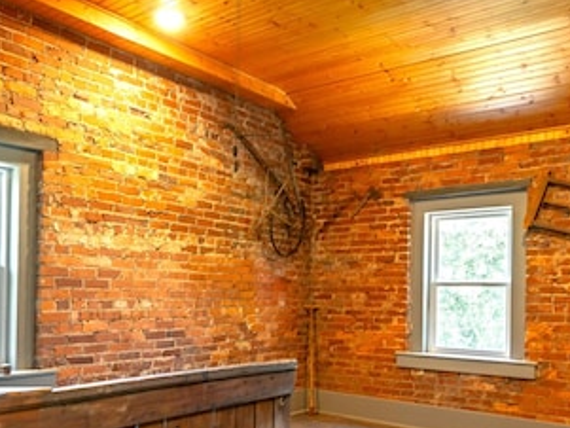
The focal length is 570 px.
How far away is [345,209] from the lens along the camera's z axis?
609 cm

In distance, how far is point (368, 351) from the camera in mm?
5690

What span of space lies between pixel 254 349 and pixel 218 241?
3.68 feet

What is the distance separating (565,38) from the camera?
4.08 meters

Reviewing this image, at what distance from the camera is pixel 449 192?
5.42 metres

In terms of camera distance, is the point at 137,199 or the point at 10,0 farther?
the point at 137,199

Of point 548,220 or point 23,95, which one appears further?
point 548,220

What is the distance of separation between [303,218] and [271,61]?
1870mm

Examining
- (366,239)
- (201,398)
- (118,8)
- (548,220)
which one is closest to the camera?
(201,398)

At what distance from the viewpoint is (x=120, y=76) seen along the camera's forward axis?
432cm

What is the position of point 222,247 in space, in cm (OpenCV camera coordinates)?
(-56, 31, 510)

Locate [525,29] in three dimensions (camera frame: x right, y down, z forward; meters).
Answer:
(1.58, -1.19, 4.02)

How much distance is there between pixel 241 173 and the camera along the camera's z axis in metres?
5.37

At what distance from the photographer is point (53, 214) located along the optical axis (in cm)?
378

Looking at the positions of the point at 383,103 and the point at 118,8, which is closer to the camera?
the point at 118,8

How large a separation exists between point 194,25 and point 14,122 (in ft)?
4.67

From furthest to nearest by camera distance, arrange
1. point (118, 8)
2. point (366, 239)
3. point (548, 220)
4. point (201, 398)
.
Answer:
point (366, 239)
point (548, 220)
point (118, 8)
point (201, 398)

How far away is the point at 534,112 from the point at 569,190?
0.69 metres

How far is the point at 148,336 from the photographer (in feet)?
14.2

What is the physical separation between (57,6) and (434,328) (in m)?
4.09

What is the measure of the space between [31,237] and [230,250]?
6.23 feet

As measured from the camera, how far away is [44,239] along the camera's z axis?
3.71 metres

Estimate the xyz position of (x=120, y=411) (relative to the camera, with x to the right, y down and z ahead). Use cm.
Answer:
(-83, 100, 275)
